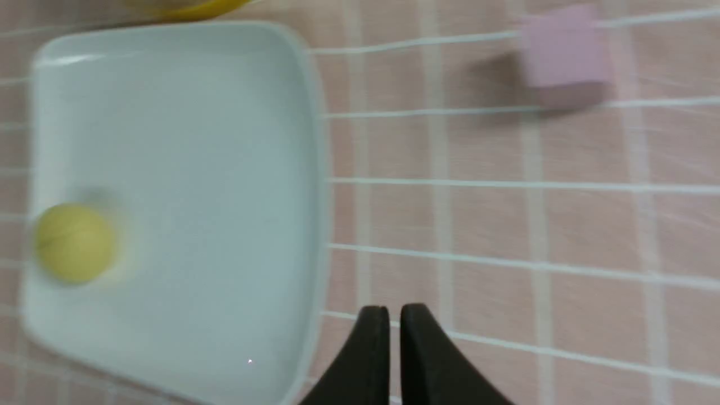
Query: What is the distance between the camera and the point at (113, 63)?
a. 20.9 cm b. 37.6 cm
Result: b.
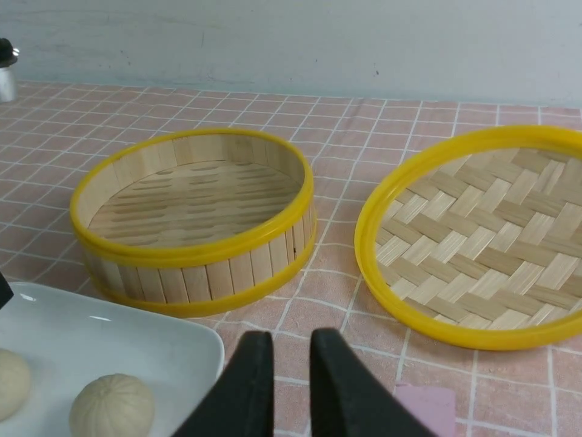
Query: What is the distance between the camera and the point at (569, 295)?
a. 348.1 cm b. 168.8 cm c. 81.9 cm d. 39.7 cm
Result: d.
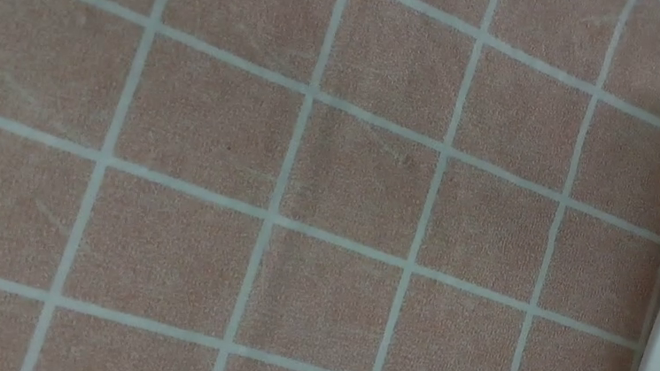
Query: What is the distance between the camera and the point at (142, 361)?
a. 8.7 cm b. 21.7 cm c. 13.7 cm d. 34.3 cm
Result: b.
